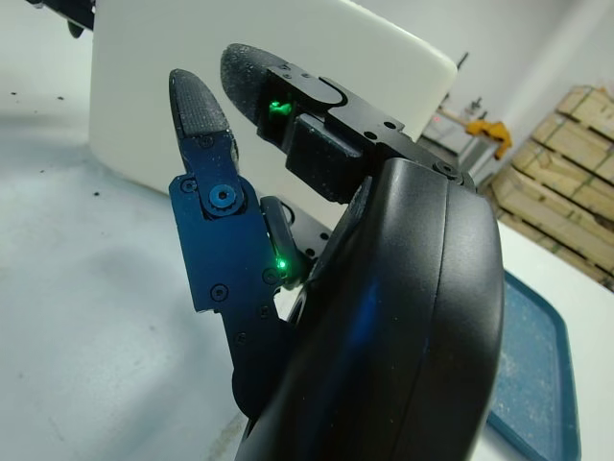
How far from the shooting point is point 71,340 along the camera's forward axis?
11.7 cm

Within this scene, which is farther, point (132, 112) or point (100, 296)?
point (132, 112)

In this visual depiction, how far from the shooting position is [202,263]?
0.230 ft

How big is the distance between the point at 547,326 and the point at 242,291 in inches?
14.72

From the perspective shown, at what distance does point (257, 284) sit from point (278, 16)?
0.149 m

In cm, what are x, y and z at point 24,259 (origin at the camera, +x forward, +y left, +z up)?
(13.5, 13.0, -1.6)

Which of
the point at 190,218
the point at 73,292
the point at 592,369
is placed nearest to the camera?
the point at 190,218

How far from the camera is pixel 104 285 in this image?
0.141m

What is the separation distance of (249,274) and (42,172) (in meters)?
0.191

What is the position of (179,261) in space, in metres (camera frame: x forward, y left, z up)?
(0.171, 0.069, -0.021)

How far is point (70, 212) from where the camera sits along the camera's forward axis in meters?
0.165

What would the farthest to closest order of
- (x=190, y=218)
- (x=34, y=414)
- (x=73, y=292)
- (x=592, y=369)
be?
(x=592, y=369) > (x=73, y=292) > (x=34, y=414) > (x=190, y=218)

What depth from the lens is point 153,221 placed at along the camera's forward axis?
7.32 inches

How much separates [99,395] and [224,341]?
0.174 feet

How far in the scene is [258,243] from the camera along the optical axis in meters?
0.072

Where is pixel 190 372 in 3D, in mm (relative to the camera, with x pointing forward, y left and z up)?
(126, 47, -64)

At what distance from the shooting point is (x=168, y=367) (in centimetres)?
12.4

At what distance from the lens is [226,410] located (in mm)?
120

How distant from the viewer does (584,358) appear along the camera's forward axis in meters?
0.281

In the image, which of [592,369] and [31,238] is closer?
[31,238]

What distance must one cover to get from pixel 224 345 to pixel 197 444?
41mm

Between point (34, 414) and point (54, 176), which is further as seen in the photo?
point (54, 176)

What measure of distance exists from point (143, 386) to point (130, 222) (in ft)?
0.329
